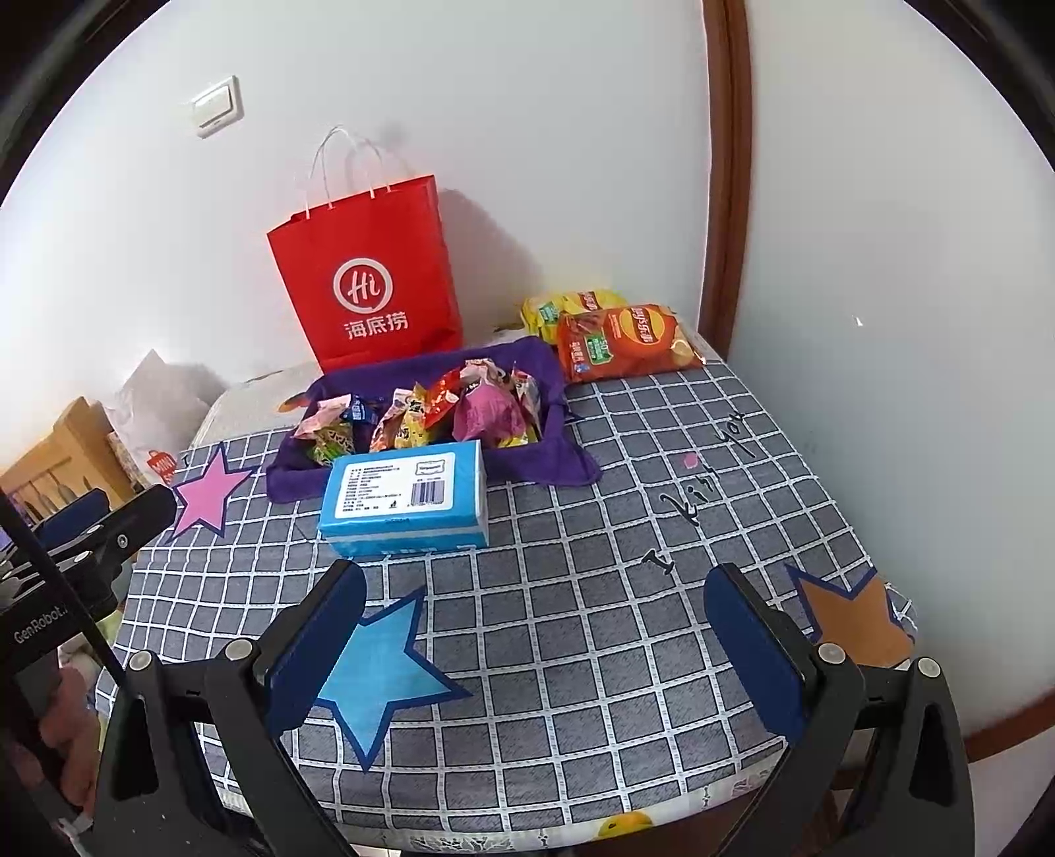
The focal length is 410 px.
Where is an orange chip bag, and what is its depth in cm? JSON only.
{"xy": [624, 341], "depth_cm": 51.3}
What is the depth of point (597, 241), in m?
0.61
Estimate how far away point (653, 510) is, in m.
0.37
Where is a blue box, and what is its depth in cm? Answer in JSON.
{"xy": [409, 501], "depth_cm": 33.8}
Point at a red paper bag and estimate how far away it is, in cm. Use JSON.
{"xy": [370, 277], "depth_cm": 46.7}
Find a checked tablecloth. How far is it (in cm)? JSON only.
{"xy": [594, 626], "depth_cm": 29.8}
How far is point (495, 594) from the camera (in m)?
0.33
